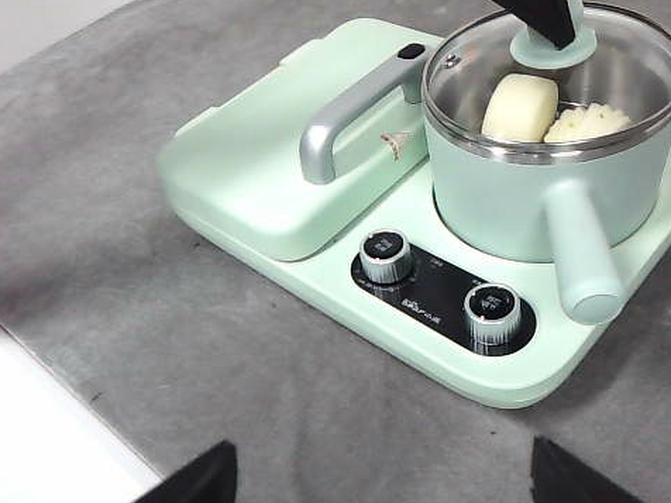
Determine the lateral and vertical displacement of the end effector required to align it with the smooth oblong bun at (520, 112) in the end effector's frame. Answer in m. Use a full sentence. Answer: Aligning the claw with the smooth oblong bun at (520, 112) in gripper coordinates takes 0.09m right and 0.04m up.
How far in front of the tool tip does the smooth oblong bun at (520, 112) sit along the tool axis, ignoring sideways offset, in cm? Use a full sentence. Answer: Moving straight along its axis, the tool tip reaches the level of the smooth oblong bun at (520, 112) after 31cm.
